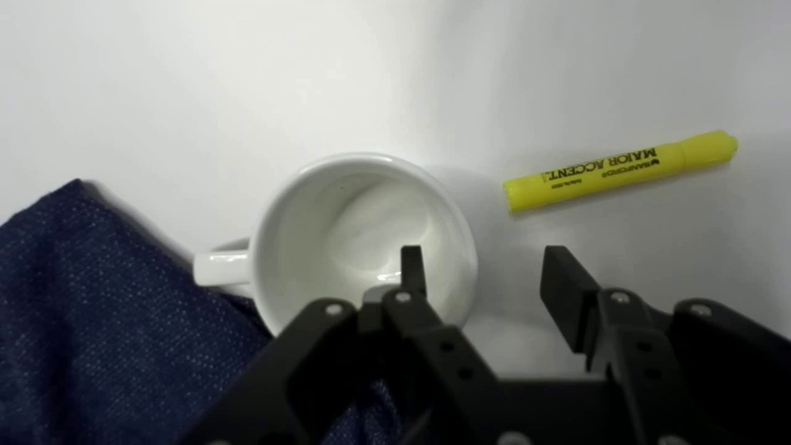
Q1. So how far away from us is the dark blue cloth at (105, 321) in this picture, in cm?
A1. 25.6

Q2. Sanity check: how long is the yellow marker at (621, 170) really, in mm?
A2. 121

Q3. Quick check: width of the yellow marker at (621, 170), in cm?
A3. 1.7

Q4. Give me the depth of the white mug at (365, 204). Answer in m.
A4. 0.265

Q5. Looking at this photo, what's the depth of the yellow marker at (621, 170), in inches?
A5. 9.3

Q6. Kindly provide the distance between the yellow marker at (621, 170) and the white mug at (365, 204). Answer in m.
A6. 0.140

